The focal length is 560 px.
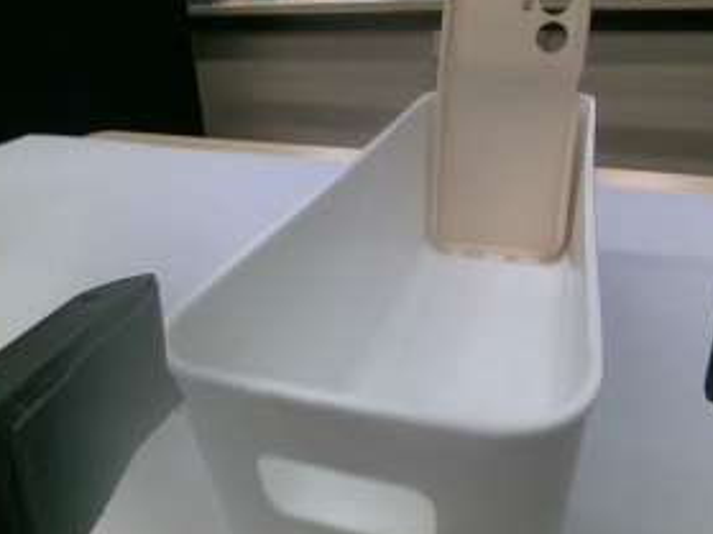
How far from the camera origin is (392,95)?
1597mm

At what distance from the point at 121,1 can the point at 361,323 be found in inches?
57.15

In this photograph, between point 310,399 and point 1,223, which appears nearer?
point 310,399

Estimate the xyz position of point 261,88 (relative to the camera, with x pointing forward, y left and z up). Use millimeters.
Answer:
(1752, 295, 564)

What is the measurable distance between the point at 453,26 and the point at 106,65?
1.446 m

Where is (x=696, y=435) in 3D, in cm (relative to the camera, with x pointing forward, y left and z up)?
(21.9, -13.8, -6.9)

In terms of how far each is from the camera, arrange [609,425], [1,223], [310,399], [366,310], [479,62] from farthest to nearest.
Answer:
1. [1,223]
2. [479,62]
3. [366,310]
4. [609,425]
5. [310,399]

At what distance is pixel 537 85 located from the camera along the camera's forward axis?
315 mm

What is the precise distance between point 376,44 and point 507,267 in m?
1.360

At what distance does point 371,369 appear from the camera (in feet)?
0.854

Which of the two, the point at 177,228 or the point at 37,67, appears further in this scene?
the point at 37,67

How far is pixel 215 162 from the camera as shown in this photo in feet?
1.815

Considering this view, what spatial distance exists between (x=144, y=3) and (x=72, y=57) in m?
0.285

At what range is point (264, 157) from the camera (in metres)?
0.553

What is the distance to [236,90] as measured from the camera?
1.791m

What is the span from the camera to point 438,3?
44.50 inches

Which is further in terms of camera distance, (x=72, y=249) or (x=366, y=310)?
(x=72, y=249)

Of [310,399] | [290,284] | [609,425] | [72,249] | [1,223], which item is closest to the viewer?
[310,399]

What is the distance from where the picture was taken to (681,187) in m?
0.467

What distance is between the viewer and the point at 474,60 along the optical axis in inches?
12.78

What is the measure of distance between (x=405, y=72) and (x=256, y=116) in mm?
533

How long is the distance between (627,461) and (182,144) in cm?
61.8

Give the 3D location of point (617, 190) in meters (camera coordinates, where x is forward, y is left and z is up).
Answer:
(0.423, -0.204, 0.060)
